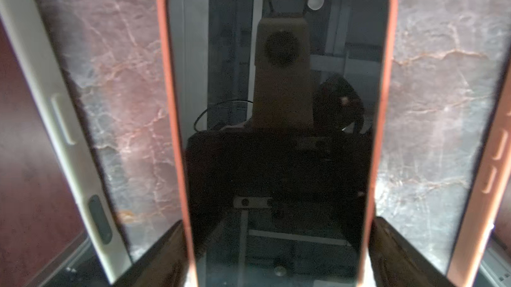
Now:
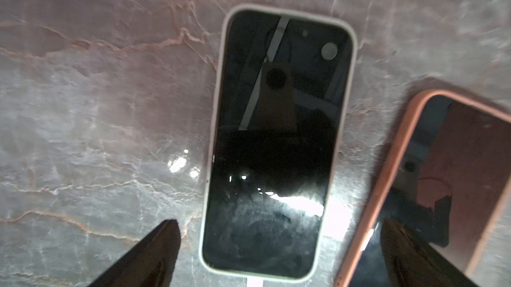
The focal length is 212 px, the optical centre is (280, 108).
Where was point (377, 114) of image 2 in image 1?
[134, 74]
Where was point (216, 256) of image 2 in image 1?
out of view
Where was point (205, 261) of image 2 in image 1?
out of view
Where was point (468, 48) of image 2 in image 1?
out of view
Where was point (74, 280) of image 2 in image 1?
out of view
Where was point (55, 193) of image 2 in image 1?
out of view
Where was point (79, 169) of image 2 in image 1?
out of view
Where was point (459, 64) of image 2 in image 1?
out of view
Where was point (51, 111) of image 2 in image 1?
out of view
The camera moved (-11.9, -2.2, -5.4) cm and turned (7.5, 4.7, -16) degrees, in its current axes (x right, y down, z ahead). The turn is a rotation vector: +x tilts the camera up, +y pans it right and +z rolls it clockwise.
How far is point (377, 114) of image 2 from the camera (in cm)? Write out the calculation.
In image 1: (134, 74)
Lens distortion: small
Without the rotation = (134, 74) rotated by (-7.5, -4.7, 16) degrees = (123, 58)
Disparity in x = 123 − 377 = -254 px
Pixels from centre = 123 − 280 = -157 px
Depth = (focal length × move right − pixels from centre × move ahead) / disparity = (212 × (-11.9) − (-157) × (-5.4)) / (-254) = (-2522.8 − 847.8) / (-254) = -3370.6 / (-254) = 13.3 cm
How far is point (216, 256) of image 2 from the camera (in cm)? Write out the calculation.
In image 1: out of view, so can't triangulate
Depth ≈ 12.9 cm
